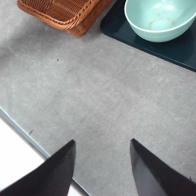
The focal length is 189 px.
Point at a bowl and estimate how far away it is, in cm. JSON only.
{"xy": [161, 19], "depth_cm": 36.1}
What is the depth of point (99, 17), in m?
0.415
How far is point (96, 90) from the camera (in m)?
0.347
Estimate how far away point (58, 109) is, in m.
0.355
